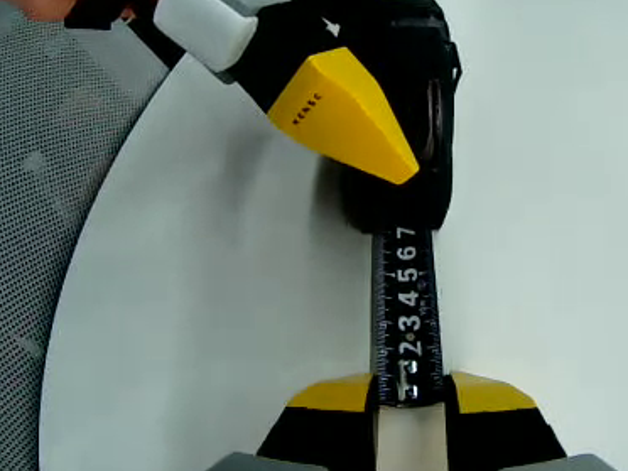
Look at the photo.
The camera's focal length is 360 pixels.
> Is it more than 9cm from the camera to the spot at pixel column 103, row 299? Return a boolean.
true
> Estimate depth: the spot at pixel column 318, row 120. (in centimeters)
Estimated at 10.2cm.
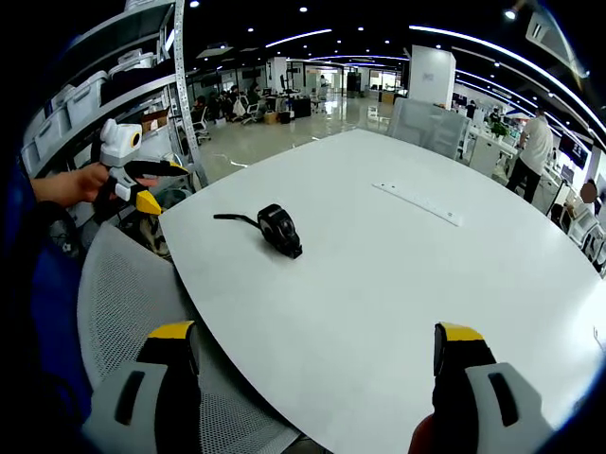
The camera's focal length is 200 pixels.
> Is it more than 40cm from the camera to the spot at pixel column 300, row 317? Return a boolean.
false
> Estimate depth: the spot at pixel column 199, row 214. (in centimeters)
Estimated at 52.7cm.
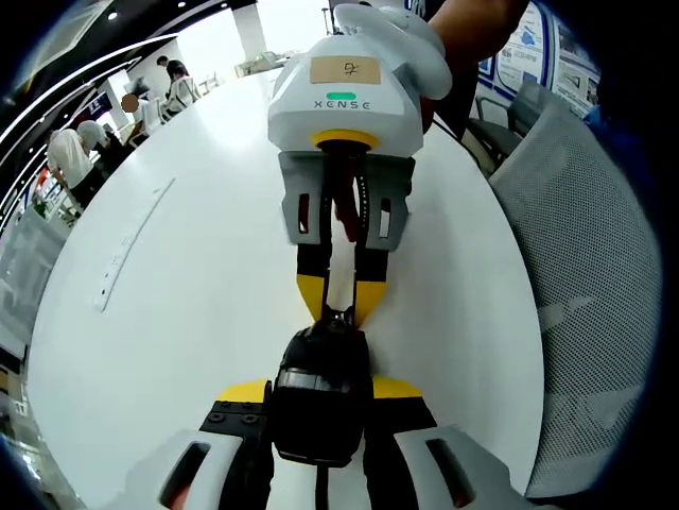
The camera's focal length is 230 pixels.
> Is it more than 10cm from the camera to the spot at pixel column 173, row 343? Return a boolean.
true
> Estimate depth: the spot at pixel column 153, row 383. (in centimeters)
Estimated at 16.3cm.
